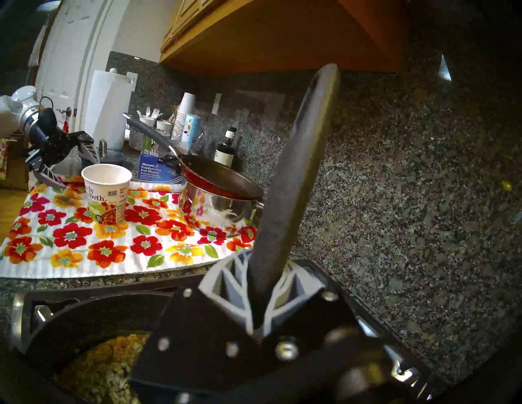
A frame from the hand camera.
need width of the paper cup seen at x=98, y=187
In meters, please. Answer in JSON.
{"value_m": 0.072}
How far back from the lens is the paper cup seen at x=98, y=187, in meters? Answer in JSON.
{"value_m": 0.308}
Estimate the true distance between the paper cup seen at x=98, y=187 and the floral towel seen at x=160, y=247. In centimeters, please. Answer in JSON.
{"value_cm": 14.9}
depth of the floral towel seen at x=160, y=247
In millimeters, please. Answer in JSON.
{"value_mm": 348}
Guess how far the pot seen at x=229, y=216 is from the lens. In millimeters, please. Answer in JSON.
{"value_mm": 418}
